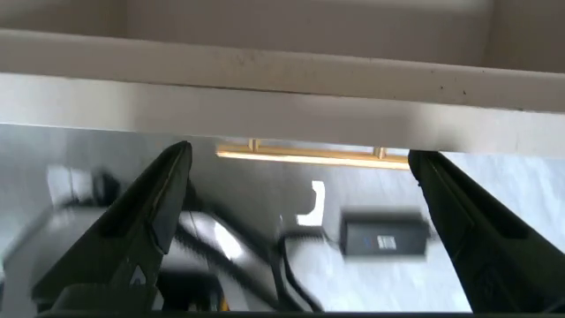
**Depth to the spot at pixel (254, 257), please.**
Approximately 19.4 in.

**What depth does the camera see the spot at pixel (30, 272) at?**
Approximately 18.8 in.

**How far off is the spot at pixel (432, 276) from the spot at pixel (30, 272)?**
Approximately 36.0 in.

